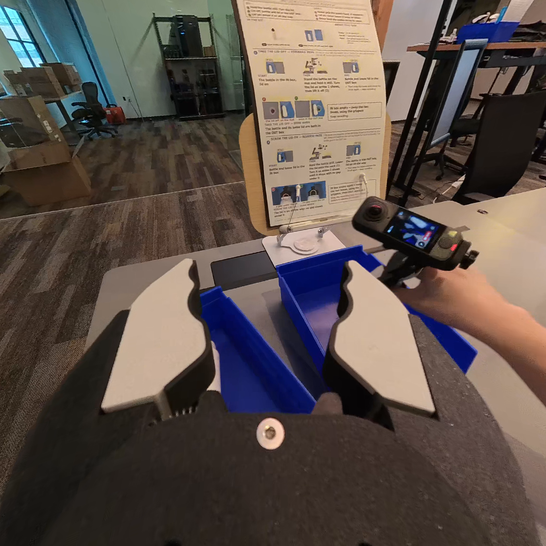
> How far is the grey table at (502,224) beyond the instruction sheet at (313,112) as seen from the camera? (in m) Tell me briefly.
Roughly 0.31 m farther from the camera.
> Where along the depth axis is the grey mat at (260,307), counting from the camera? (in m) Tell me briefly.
Around 0.52 m.
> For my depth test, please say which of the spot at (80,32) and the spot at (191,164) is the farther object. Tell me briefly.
I'd go with the spot at (80,32).
